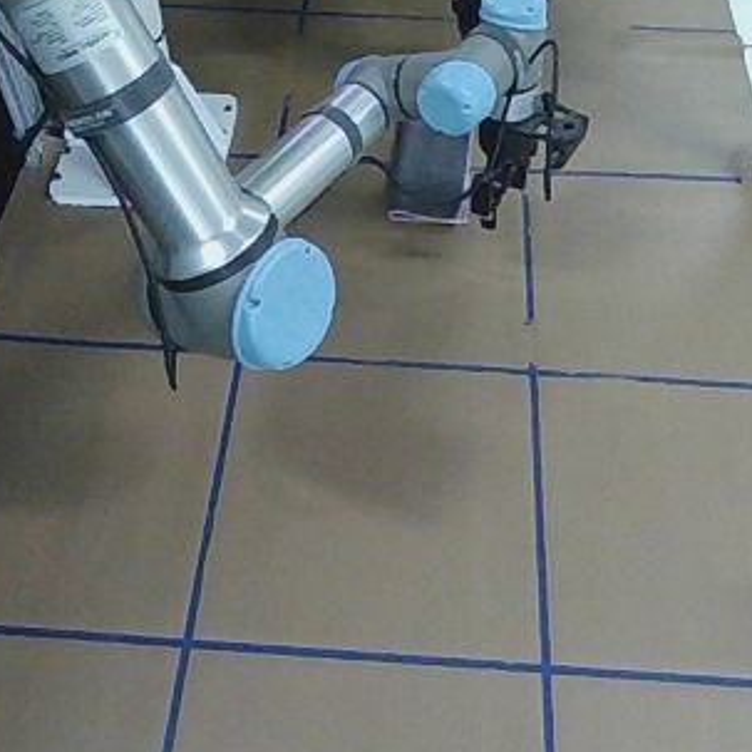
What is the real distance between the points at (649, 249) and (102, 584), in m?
0.900
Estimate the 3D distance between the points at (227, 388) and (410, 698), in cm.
47.0
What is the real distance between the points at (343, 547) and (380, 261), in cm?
45.9
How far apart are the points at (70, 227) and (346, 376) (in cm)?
50.2
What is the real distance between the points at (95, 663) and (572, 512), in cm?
57.8
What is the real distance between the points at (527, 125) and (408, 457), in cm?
44.4
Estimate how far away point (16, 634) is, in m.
1.026
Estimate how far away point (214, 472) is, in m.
1.148
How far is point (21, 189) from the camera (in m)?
1.436
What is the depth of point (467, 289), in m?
1.319
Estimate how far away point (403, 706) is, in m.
0.983
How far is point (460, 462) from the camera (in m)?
1.154
